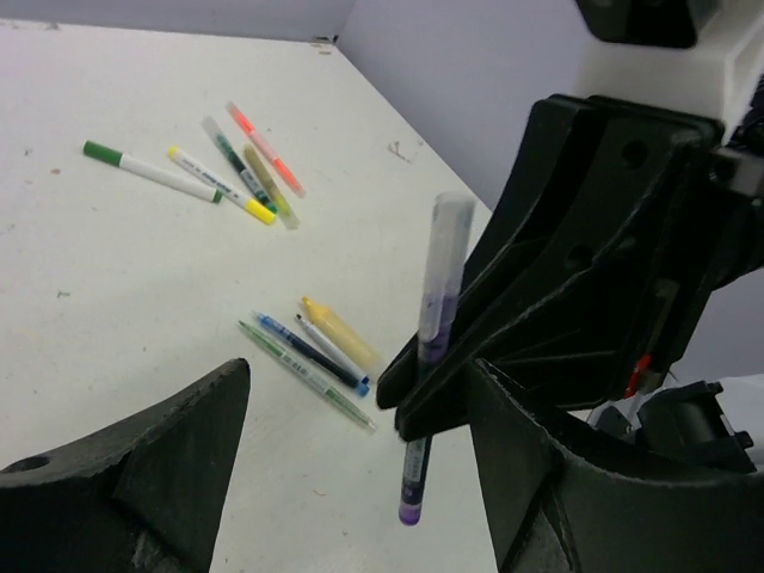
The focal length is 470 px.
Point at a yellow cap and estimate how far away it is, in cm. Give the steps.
Location: (253, 208)
Endpoints: (247, 202), (273, 221)
Size in the image = sqrt((273 - 247)**2 + (221 - 202)**2) = 32 px
Physical size ~ 3.2 cm
Depth = focal length * physical size / size in the image = 470 * 3.2 / 32 = 47.0 cm
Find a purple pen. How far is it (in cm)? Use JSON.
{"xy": [451, 211], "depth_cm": 12.6}
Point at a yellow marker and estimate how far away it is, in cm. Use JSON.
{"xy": [288, 215], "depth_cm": 49.2}
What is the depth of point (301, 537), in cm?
31.7
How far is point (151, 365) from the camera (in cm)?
33.5
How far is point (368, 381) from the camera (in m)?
0.418
